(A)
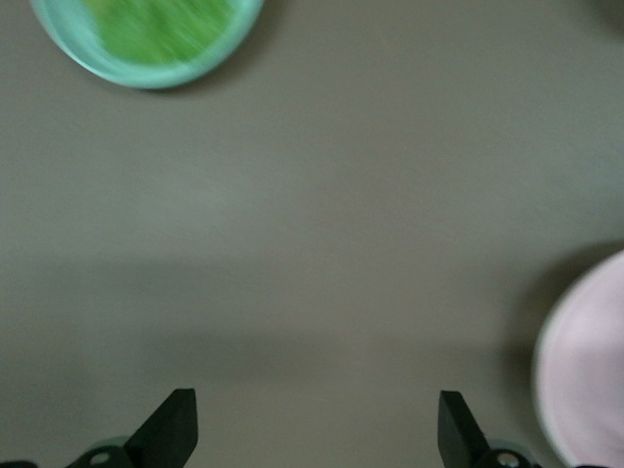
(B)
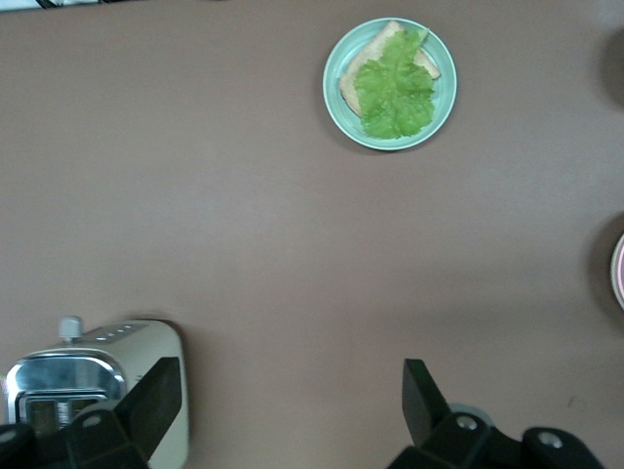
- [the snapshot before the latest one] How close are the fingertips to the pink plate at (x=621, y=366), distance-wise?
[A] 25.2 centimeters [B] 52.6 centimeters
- [A] 25.2 centimeters
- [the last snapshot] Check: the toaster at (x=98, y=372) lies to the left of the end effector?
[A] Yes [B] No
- [A] Yes
